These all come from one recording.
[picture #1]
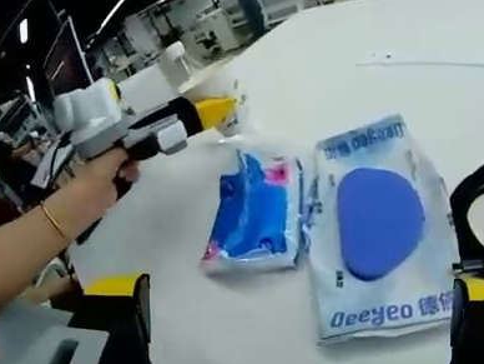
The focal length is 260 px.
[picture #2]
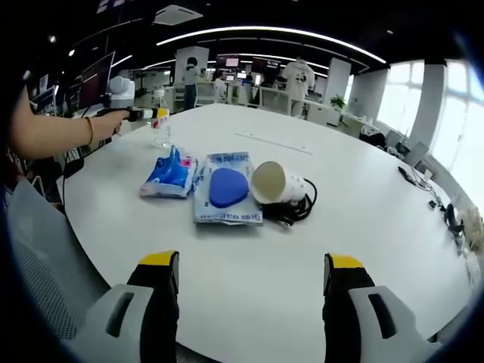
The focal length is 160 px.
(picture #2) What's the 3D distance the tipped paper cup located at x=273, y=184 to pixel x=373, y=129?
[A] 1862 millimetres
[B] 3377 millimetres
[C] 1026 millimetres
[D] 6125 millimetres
B
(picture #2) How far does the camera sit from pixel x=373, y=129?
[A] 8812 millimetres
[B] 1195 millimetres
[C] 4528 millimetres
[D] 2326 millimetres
D
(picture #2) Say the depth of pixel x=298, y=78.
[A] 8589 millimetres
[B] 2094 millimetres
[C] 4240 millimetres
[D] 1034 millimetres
B
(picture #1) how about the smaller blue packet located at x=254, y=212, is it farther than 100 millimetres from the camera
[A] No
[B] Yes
B
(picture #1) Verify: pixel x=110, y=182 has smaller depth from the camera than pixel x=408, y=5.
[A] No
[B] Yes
B
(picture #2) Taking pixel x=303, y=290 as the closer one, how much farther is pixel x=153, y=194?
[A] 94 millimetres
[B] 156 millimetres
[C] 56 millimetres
A
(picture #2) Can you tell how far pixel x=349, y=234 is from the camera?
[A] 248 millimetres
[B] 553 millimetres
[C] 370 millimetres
A
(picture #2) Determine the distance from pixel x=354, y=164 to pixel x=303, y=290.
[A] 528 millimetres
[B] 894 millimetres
A
